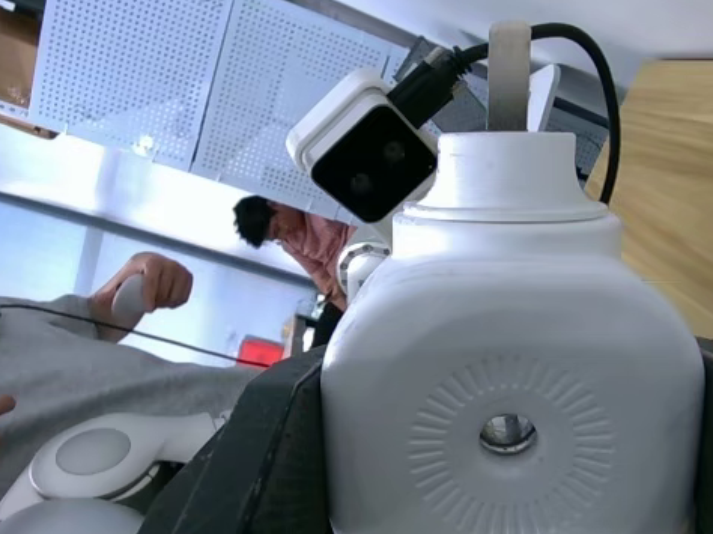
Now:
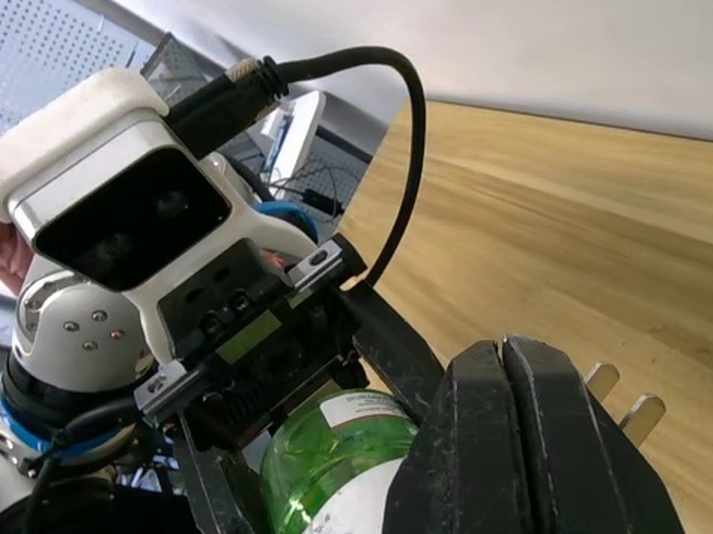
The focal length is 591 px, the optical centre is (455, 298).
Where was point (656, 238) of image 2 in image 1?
out of view
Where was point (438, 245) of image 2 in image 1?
[683, 200]
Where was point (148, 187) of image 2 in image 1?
moved
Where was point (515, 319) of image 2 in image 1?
out of view
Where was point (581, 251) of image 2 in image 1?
out of view
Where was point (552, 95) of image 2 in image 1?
out of view
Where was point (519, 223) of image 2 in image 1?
out of view
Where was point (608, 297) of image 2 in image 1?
out of view
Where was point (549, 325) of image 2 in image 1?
out of view
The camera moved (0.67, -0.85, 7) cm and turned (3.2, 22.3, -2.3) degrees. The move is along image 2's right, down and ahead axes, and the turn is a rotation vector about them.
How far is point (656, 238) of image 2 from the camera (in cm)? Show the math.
Match in image 1: out of view, so can't triangulate
Estimated depth ≈ 33.9 cm
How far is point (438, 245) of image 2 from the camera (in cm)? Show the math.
Match in image 1: (683, 200)
Lens distortion: small
Without the rotation = (683, 200) rotated by (-3.2, -22.3, 2.3) degrees = (445, 244)
Disparity in x = 445 - 438 = 7 px, too small to triangulate
Estimated depth ≈ 49.8 cm
